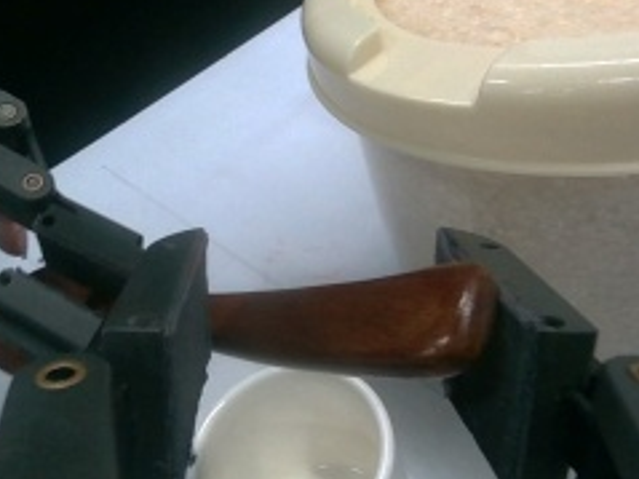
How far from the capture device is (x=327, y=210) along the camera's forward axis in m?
0.36

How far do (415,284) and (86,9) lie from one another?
1.08 metres

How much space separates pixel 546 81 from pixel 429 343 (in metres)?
0.08

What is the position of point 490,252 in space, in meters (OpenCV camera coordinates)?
(0.027, 0.002, 0.097)

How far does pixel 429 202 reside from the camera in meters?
0.19

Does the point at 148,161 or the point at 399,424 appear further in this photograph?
the point at 148,161

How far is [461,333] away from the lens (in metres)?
0.08

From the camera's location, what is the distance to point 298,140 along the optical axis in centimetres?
42.7

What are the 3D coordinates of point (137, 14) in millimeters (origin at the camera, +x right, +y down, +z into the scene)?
(-335, -414, 1043)

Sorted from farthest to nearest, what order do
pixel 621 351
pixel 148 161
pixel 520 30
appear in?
pixel 148 161 > pixel 621 351 > pixel 520 30

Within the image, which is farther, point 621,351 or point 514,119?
point 621,351

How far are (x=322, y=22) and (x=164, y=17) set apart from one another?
996 millimetres

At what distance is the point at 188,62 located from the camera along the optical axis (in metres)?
1.13

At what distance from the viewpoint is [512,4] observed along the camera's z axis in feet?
0.62

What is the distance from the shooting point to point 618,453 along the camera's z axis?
66mm

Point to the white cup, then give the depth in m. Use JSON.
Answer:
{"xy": [292, 477], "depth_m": 0.217}

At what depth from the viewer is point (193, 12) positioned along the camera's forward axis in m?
1.10

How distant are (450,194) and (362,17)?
0.06 metres
